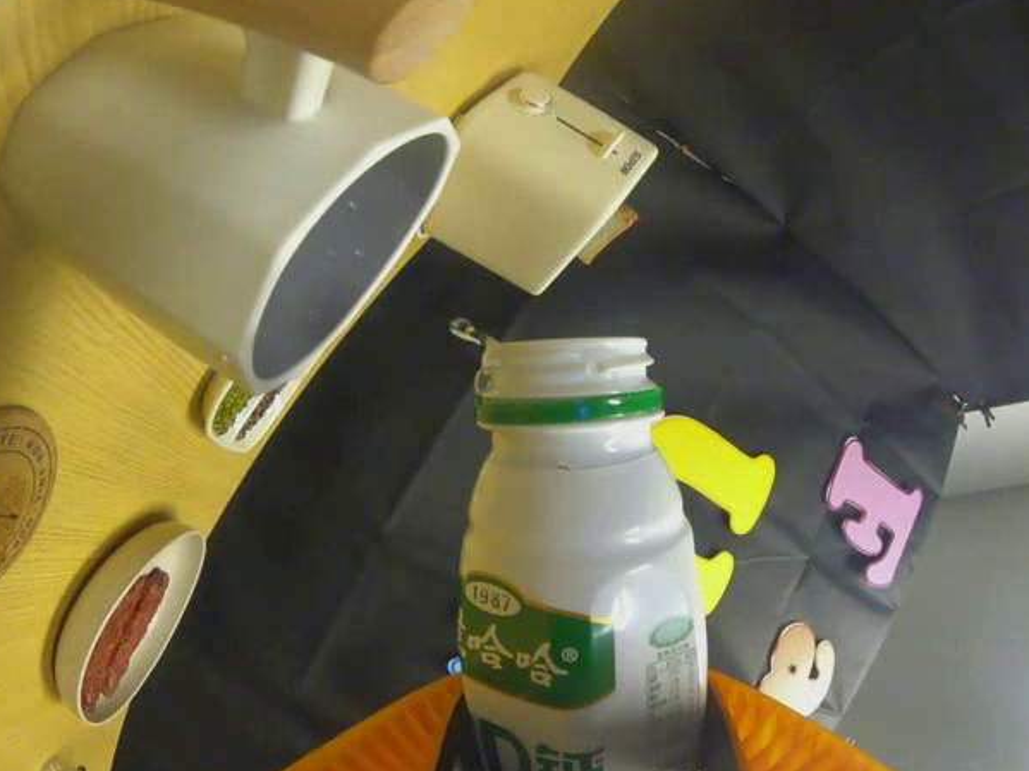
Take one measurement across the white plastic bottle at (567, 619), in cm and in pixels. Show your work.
Physical size ≈ 4.8 cm
Edges: (459, 619), (703, 619)
Size in pixels = 703 - 459 = 244 px
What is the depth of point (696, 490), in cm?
101.7
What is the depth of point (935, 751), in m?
1.795
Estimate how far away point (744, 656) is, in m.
1.020
